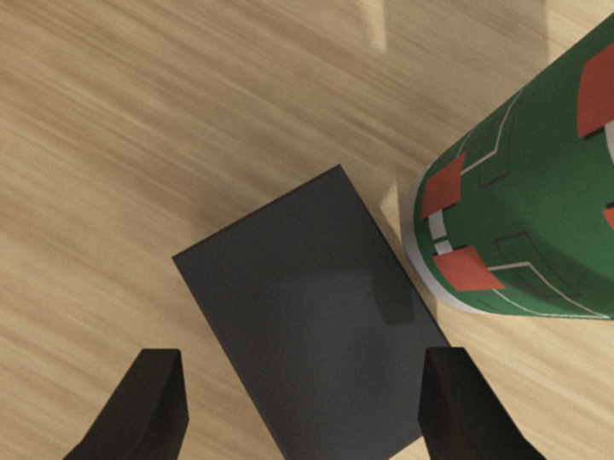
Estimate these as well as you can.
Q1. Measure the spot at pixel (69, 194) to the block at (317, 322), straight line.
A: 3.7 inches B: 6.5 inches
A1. A

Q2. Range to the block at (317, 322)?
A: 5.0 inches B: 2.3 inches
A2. A

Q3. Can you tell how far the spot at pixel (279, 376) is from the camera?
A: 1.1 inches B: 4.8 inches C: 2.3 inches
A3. B

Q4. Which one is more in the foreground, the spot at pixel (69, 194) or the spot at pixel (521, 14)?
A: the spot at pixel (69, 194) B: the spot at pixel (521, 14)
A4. A

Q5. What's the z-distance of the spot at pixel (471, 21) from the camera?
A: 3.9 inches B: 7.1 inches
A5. B

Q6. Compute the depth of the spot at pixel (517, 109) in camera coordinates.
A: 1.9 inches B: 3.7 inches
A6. B

